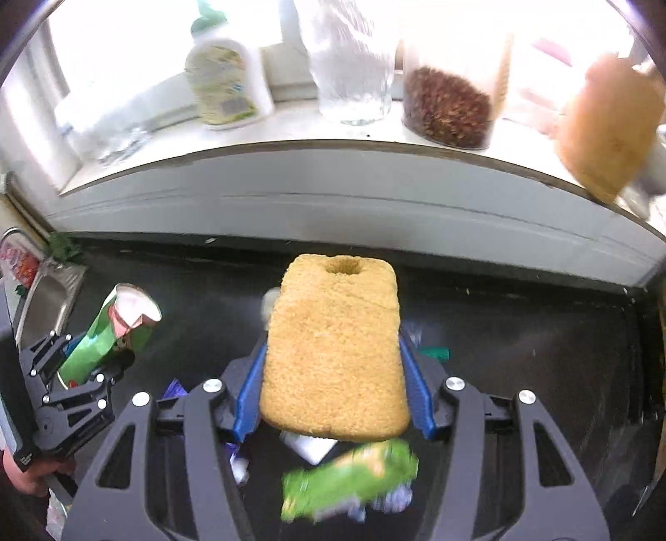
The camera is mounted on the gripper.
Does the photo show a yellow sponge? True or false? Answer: true
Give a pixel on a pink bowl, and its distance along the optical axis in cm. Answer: This photo doesn't show any pink bowl.
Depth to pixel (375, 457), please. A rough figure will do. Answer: From the look of it, pixel (375, 457) is 17 centimeters from the camera.
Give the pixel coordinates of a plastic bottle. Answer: (225, 83)
